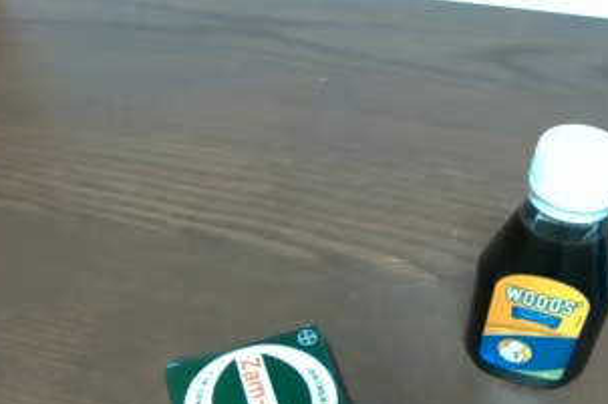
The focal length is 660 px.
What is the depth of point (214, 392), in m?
0.246
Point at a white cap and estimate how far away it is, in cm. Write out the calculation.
Position in the image: (582, 155)
Edge pixels: (561, 220), (592, 126)
Size in the image = √((592 - 561)² + (220 - 126)²) = 99 px
True size ≈ 3.4 cm
Depth = focal length × true size / size in the image = 660 × 3.4 / 99 = 22.7 cm
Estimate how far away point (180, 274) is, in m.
0.328
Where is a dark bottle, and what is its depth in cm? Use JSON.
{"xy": [546, 266], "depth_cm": 23.6}
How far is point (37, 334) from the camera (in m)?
0.297
